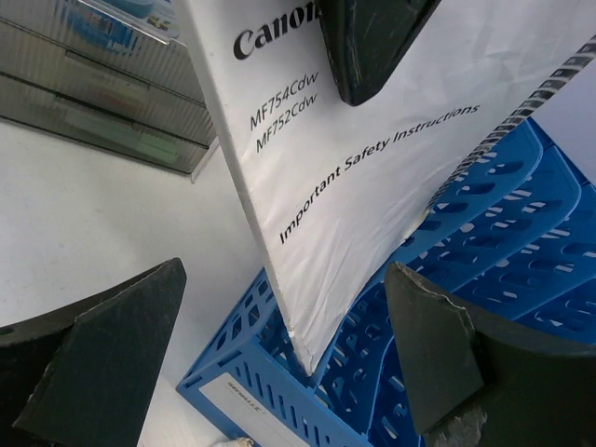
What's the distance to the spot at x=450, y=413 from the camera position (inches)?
3.3
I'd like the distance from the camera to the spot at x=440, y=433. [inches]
3.6
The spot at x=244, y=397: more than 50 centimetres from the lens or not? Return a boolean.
False
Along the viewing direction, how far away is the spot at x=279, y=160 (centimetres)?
11.4
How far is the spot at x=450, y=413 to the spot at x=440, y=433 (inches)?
0.4
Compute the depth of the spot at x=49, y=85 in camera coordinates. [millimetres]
325
